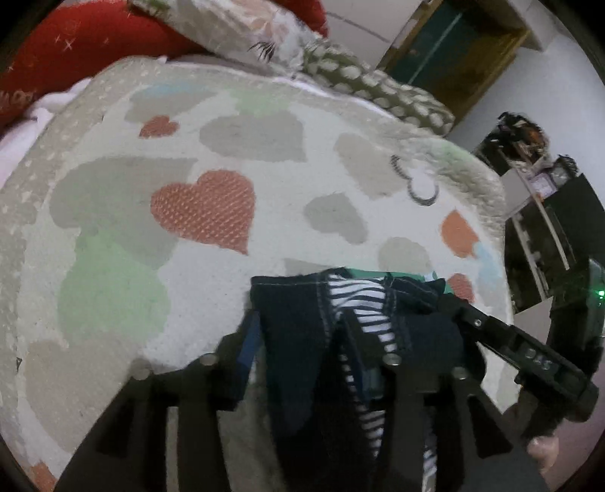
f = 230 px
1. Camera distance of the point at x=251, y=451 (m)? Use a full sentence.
In this image, the depth of the point at x=251, y=451 is roughly 0.105 metres.
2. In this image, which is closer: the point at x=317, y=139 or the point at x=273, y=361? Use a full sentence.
Out of the point at x=317, y=139 and the point at x=273, y=361, closest to the camera is the point at x=273, y=361.
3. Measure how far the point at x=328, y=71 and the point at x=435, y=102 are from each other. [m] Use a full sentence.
The segment joining the point at x=328, y=71 and the point at x=435, y=102 has a length of 0.308 metres.
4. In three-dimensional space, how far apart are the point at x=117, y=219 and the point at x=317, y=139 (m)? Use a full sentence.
The 3D distance between the point at x=117, y=219 and the point at x=317, y=139 comes to 0.242 metres.
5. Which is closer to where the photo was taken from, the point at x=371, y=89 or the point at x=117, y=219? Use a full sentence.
For the point at x=371, y=89 versus the point at x=117, y=219, closer to the camera is the point at x=117, y=219.
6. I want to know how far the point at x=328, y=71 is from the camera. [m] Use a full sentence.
The distance from the camera to the point at x=328, y=71 comes out to 0.381 metres.
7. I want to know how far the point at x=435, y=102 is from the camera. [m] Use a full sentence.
The camera is separated from the point at x=435, y=102 by 0.445 metres.
